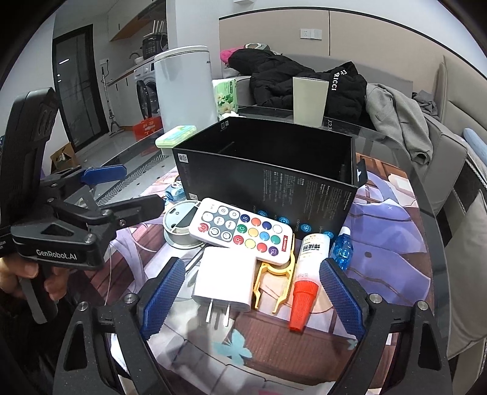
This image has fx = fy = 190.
1. Would a robot be mistaken if it reported that the red-capped glue bottle at [315, 247] appears left of the white charger plug in the camera image?
yes
2. Would a coin placed midway between the blue dropper bottle at [342, 251] and the white remote be on the right of the white remote in the photo?
yes
